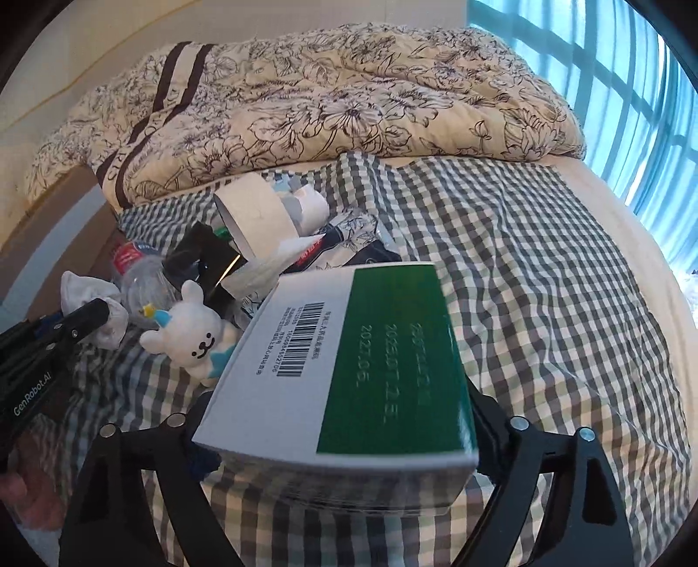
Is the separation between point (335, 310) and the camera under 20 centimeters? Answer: Yes.
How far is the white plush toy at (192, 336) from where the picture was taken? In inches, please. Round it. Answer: 6 inches.
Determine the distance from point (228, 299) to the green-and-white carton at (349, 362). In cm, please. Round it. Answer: 12 centimeters.
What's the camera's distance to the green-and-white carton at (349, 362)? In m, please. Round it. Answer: 0.08 meters.
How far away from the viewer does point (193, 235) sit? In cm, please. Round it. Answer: 19 centimeters.
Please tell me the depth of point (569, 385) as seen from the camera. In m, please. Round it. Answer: 0.13 meters.
